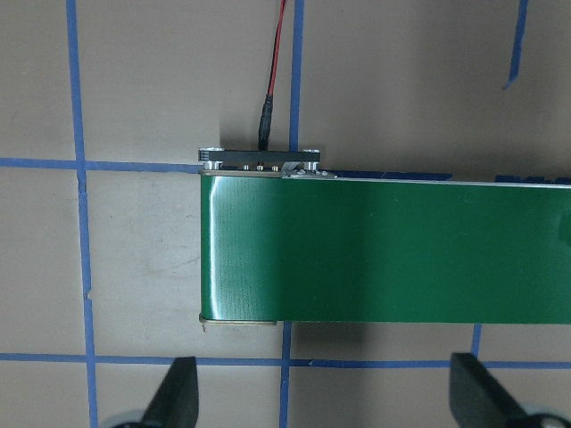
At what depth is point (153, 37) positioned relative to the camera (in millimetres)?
443

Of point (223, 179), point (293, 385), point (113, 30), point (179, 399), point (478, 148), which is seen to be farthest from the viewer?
point (293, 385)

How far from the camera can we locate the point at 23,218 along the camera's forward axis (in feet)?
1.559

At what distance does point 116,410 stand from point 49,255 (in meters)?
0.216

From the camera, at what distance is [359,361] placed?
1.726 ft

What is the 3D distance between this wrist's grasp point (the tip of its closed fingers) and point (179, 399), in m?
0.058

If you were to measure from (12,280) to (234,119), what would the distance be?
1.074 ft

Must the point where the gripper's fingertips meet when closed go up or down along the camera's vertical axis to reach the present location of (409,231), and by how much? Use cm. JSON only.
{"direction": "up", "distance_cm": 4.0}

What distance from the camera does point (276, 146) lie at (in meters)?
0.470

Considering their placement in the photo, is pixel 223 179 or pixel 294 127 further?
pixel 294 127

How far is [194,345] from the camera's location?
0.513 m

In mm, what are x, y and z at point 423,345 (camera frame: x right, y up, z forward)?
(170, -168, 525)

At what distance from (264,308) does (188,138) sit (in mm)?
206

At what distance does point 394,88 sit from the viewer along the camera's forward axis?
464 mm

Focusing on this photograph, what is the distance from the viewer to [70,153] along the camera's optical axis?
0.463m

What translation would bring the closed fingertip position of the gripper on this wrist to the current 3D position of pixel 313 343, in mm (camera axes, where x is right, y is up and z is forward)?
(18, -106, 359)

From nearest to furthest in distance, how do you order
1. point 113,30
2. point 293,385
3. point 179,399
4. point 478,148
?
point 179,399, point 113,30, point 478,148, point 293,385

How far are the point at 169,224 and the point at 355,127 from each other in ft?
0.796

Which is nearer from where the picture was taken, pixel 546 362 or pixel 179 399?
pixel 179 399

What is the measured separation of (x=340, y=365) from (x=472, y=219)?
0.809 ft

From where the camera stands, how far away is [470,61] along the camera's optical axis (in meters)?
0.461

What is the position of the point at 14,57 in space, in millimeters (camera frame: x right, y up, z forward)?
(-296, 168, 442)

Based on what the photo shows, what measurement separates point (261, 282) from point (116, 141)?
0.228 meters

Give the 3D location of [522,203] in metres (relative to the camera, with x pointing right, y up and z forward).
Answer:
(0.237, 0.010, 0.420)

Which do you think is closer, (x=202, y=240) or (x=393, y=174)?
(x=202, y=240)

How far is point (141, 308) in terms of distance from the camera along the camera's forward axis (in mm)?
502

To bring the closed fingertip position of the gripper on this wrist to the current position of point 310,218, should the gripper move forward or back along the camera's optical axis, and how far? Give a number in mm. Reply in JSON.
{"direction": "forward", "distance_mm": 254}
